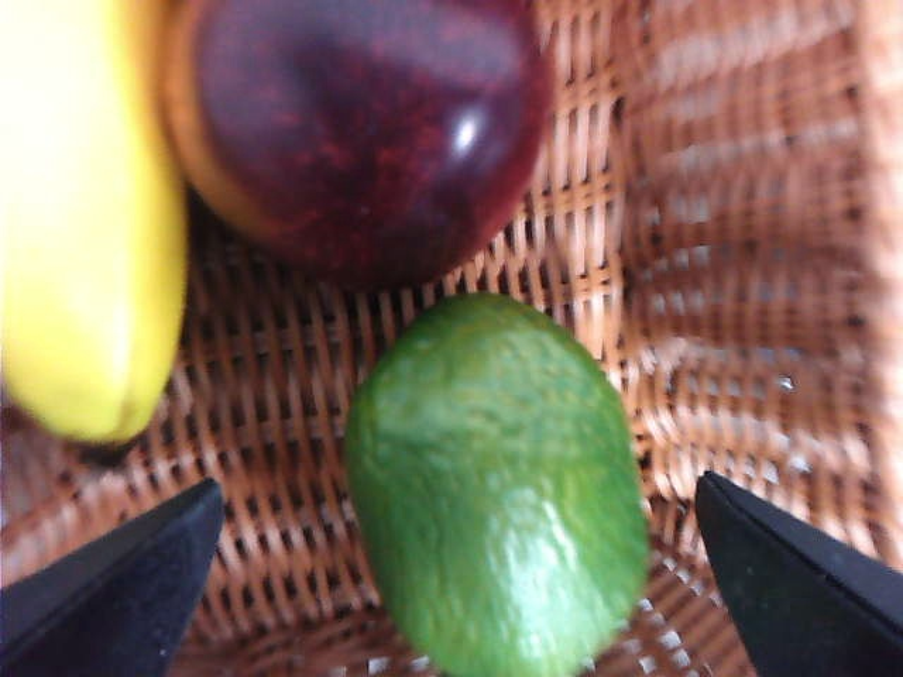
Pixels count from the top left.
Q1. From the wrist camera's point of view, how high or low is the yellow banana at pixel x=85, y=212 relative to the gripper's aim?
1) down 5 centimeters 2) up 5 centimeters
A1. 2

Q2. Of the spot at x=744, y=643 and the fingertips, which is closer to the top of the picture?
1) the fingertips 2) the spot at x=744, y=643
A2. 1

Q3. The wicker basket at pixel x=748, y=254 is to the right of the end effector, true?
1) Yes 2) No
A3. 1

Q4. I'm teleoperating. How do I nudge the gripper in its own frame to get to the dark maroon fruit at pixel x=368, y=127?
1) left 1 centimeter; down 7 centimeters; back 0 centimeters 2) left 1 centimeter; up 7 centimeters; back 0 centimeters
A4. 2

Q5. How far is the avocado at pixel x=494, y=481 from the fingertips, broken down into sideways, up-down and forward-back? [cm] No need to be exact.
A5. right 0 centimeters; up 1 centimeter; back 2 centimeters

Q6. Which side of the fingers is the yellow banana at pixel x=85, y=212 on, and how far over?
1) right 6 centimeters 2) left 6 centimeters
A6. 2

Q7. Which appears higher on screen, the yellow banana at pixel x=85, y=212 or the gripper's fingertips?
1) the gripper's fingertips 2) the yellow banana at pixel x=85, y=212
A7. 2

